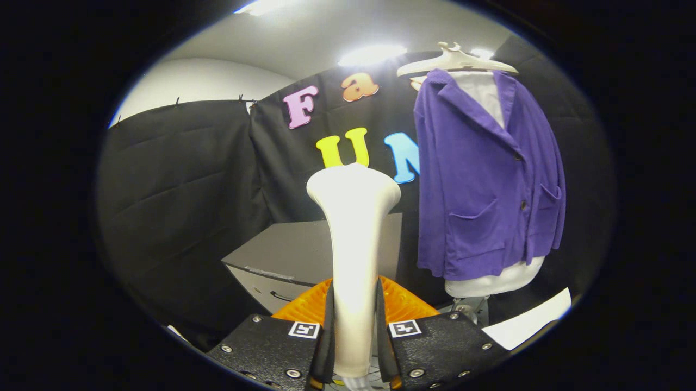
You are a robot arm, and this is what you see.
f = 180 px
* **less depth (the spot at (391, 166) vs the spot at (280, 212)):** the spot at (391, 166)
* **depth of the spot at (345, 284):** 11.3 cm
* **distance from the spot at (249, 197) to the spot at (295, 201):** 31.7 cm
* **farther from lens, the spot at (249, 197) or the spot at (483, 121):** the spot at (249, 197)
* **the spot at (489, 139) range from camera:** 27.4 cm
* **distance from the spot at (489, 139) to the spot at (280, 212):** 121.4 cm
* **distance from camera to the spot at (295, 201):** 112.7 cm
